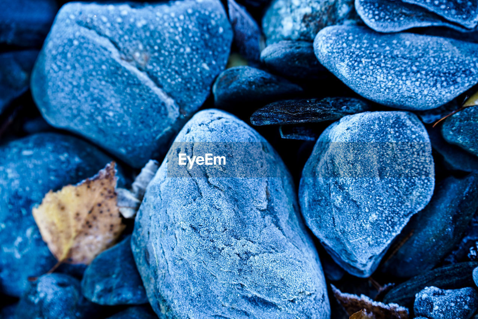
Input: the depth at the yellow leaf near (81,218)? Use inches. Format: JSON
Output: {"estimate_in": 5.5}
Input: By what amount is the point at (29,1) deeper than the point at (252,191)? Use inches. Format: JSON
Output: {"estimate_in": 1.3}
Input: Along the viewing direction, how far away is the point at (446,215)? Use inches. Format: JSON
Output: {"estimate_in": 4.4}
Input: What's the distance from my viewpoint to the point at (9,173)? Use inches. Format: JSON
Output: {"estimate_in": 5.5}
